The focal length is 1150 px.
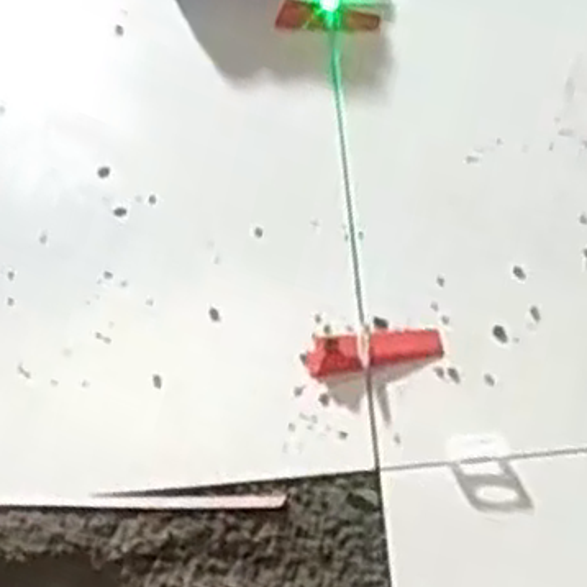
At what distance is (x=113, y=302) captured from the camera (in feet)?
2.60

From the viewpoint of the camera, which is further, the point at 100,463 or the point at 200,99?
the point at 200,99

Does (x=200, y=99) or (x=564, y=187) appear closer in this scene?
(x=564, y=187)

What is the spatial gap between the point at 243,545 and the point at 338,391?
0.12 meters

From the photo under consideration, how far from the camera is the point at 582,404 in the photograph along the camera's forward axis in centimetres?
69.4

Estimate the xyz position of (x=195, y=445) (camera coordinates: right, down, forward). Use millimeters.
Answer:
(-60, 93, 703)

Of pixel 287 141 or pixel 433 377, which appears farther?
pixel 287 141

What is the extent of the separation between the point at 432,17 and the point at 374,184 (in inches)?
7.11

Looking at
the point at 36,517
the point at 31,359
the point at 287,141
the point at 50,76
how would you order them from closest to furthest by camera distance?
the point at 36,517 < the point at 31,359 < the point at 287,141 < the point at 50,76

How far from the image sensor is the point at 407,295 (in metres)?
0.77

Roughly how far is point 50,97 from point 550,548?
559 millimetres

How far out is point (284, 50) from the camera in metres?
0.96

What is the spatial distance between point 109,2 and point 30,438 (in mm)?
467

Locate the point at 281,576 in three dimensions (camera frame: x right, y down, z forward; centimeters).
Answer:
(-0.7, 16.0, 64.4)

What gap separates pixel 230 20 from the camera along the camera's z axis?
1.00 m

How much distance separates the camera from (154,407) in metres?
0.73

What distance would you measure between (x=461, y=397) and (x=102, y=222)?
0.30m

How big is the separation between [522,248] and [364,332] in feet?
0.42

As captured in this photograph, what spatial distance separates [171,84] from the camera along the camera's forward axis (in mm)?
955

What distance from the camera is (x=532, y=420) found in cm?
69.1

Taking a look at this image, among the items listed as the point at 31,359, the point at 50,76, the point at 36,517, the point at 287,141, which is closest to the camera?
the point at 36,517

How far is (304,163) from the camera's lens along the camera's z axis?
2.844 ft

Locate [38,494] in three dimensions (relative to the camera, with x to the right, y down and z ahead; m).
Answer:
(-0.154, 0.122, 0.697)
